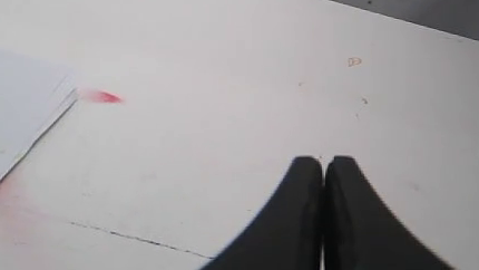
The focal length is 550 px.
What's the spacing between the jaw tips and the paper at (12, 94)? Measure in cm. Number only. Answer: 37.4
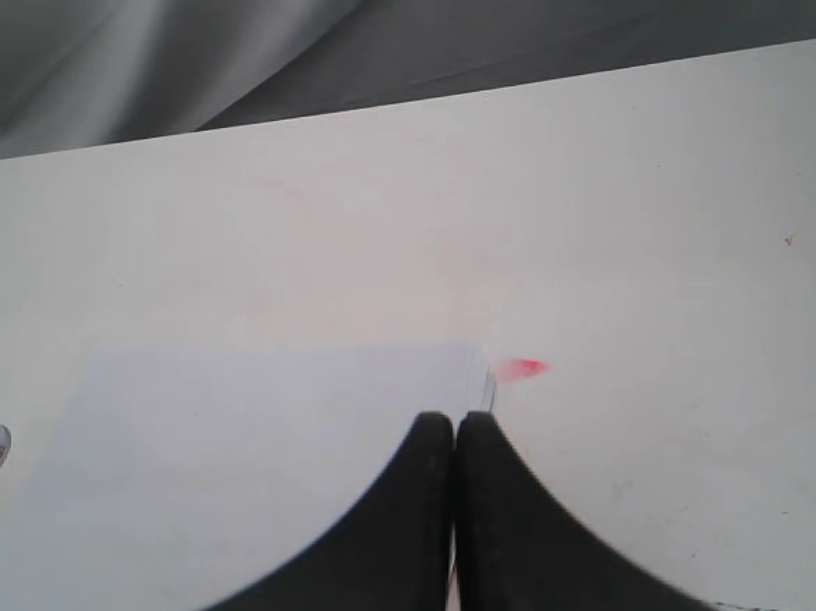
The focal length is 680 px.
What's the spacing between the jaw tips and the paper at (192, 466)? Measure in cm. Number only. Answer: 37.1
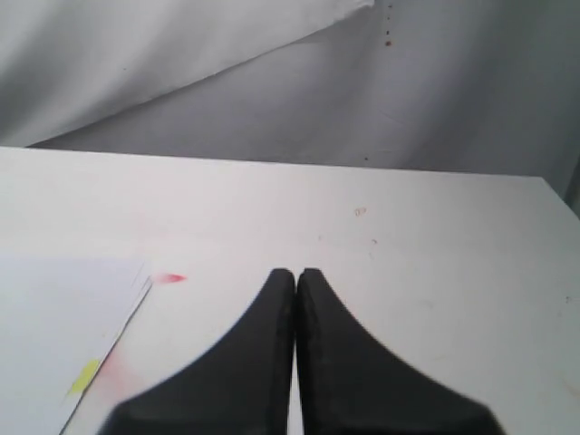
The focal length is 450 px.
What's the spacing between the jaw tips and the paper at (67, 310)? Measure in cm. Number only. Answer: 37.2
